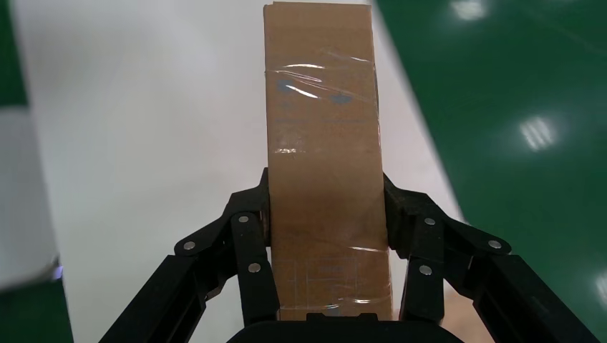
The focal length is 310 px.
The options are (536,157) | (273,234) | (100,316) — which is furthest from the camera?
(536,157)

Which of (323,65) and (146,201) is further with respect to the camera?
(146,201)

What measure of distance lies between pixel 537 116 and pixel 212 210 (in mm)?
564

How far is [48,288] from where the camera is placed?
0.41 metres

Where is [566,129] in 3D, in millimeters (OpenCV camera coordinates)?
(453, -79, 536)

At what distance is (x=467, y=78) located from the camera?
538 mm

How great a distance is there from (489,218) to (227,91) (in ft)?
1.51

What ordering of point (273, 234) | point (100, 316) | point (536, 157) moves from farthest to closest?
point (536, 157) > point (100, 316) > point (273, 234)

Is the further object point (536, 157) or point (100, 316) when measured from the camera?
point (536, 157)

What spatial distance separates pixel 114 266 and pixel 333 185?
0.41m

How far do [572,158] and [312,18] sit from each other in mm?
591

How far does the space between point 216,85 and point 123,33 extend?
0.17 m

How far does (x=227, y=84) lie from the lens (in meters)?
0.48

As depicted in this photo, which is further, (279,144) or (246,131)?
(246,131)

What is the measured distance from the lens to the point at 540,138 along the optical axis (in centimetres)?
53.0

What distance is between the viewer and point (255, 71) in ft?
1.61

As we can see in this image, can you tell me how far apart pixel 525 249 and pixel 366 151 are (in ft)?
1.61

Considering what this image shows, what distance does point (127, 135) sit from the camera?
45.4cm

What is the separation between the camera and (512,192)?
0.51 m

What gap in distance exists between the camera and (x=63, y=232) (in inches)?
16.63

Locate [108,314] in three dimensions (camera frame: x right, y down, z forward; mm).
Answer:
(-262, 186, 411)

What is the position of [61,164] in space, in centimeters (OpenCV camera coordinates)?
(-34.5, -1.4, 43.8)

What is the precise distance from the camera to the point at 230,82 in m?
0.48
